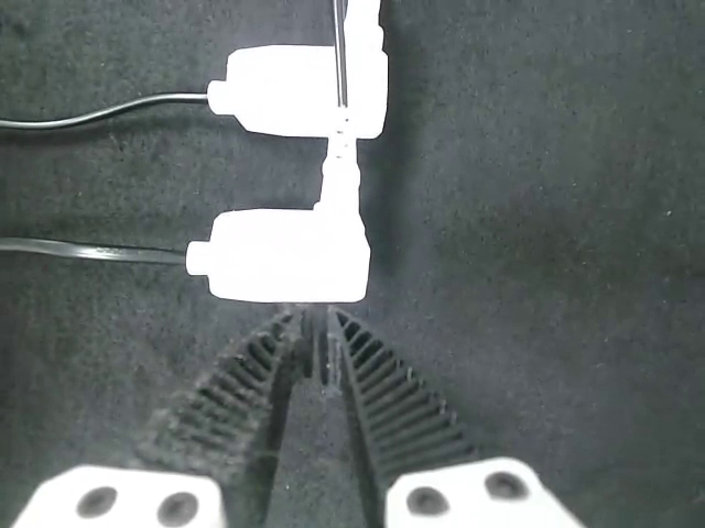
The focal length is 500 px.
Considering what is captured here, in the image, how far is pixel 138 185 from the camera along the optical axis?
0.180m

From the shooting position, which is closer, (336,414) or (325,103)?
(325,103)

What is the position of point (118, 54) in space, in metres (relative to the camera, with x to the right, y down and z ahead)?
(-0.080, -0.071, 0.177)

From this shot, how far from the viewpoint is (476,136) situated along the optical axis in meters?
0.177

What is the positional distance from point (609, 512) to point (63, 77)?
255 mm

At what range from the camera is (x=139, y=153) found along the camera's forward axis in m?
0.179

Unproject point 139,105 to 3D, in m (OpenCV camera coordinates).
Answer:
(-0.073, -0.054, 0.177)

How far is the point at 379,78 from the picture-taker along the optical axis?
15.2 centimetres

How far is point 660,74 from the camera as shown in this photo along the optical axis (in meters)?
0.174

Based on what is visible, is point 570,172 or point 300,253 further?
point 570,172

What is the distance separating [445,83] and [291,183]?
65 mm

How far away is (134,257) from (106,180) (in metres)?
0.031

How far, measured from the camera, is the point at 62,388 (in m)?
0.187

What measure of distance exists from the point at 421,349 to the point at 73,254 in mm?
129

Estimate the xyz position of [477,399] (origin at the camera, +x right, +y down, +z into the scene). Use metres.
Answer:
(0.048, 0.053, 0.184)

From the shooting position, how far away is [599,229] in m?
0.178

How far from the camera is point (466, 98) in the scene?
17.6 centimetres

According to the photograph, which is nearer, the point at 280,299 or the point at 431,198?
the point at 280,299

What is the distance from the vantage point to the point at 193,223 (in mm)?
181

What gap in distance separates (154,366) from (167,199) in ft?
0.203

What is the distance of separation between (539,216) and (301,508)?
0.139 meters
